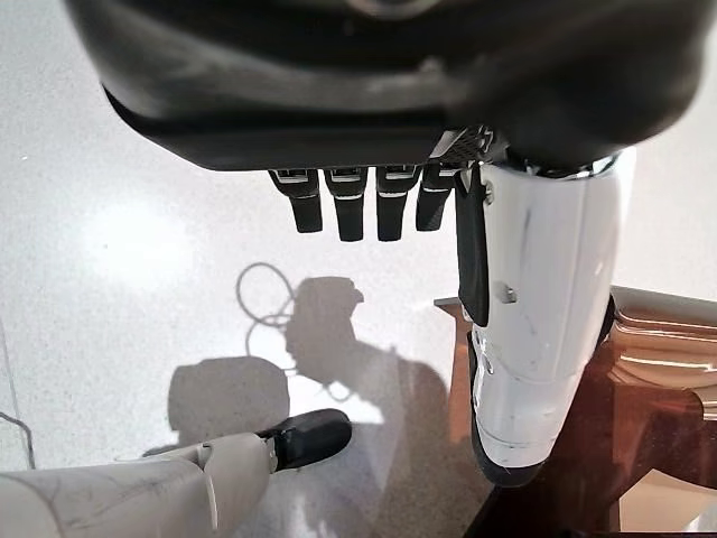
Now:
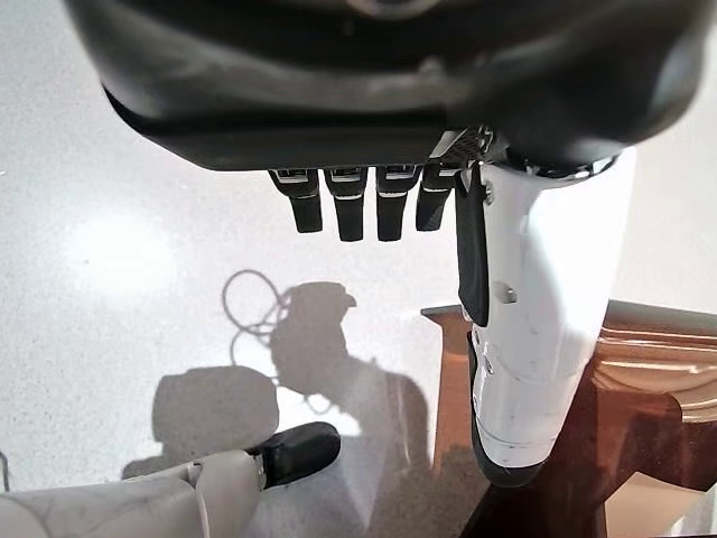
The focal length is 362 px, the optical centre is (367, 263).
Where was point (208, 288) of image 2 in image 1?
[223, 274]
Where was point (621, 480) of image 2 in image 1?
[636, 476]
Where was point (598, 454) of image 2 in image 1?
[614, 450]
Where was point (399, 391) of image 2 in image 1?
[410, 381]
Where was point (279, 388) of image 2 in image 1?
[293, 377]
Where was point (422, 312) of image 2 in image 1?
[436, 302]
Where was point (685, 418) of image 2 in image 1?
[706, 415]
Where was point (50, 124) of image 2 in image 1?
[72, 111]
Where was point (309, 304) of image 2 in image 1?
[321, 297]
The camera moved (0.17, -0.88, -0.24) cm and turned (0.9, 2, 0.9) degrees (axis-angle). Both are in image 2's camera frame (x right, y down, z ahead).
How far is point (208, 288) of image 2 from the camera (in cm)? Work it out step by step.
In image 1: (223, 274)
Lens distortion: small
Without the rotation = (223, 274) rotated by (-0.9, -2, -0.9) degrees = (208, 282)
Parallax in y = 282 - 288 = -6 px, too small to triangulate
Depth: about 55.3 cm
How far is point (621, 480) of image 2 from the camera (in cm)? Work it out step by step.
In image 1: (636, 476)
Lens distortion: small
Without the rotation = (636, 476) rotated by (-0.9, -2, -0.9) degrees = (622, 474)
Parallax in y = 474 - 480 = -6 px, too small to triangulate
Depth: about 57.8 cm
